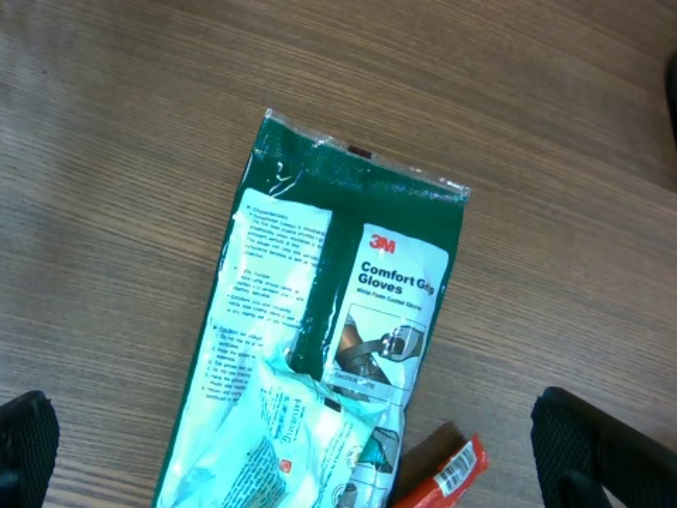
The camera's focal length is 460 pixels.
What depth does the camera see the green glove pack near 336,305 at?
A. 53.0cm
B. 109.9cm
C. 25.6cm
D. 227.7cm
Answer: C
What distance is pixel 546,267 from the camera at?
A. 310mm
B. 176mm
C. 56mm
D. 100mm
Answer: A
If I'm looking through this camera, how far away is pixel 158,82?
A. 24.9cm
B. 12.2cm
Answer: A
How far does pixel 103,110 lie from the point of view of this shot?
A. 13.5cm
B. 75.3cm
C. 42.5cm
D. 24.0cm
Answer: D
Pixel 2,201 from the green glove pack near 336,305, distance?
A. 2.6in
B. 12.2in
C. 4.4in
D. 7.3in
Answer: D
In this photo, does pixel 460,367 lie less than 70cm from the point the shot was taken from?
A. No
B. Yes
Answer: B
